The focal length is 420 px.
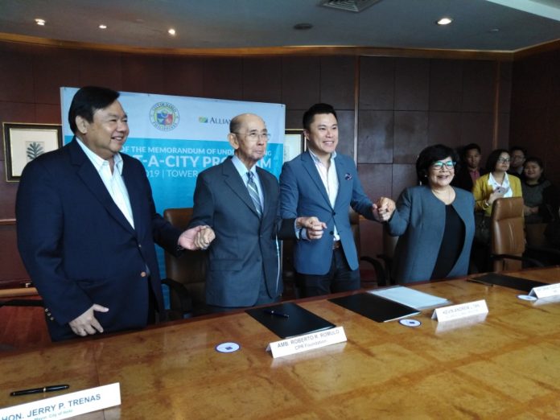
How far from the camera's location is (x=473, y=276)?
2.23 metres

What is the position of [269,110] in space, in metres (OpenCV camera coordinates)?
(-0.11, -1.04, 4.43)

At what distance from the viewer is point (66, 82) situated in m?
5.34

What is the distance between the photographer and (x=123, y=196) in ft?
6.04

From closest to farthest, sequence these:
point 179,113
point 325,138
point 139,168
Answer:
point 139,168
point 325,138
point 179,113

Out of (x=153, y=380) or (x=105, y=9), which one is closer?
(x=153, y=380)

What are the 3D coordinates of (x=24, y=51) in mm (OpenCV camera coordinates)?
(-3135, -1950, 5176)

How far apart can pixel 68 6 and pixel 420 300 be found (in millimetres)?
4235

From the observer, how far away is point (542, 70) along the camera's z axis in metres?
5.64

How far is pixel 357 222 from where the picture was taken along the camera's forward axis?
132 inches

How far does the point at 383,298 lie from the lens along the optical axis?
1810mm

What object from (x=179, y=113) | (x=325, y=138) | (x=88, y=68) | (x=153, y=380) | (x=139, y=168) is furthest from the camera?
(x=88, y=68)

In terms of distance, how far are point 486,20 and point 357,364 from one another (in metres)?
4.75

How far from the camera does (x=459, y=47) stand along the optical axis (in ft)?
18.8

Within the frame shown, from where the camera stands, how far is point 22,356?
1.24 m

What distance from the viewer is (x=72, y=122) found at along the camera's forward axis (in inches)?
68.4

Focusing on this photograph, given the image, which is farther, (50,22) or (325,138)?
(50,22)

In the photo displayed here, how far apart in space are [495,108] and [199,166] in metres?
4.55

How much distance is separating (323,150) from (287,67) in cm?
367

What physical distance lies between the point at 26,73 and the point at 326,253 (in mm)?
4795

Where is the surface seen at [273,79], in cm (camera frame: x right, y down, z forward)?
(-9, -180, 580)

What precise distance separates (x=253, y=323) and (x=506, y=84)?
6.13 metres

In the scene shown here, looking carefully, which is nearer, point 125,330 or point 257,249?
point 125,330
